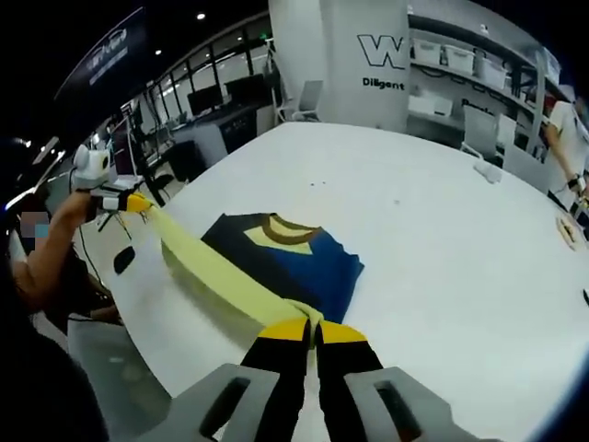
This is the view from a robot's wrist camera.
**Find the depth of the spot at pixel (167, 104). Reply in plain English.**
382.3 centimetres.

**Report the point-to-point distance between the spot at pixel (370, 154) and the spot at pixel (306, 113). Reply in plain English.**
~159.2 centimetres

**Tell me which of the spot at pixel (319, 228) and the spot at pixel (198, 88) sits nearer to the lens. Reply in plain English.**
The spot at pixel (319, 228) sits closer.

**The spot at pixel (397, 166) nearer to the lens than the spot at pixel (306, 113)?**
yes

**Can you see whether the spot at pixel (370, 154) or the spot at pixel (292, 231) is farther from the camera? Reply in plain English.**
The spot at pixel (370, 154) is further.

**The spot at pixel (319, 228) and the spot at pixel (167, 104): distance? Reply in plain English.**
Roughly 664.0 centimetres.

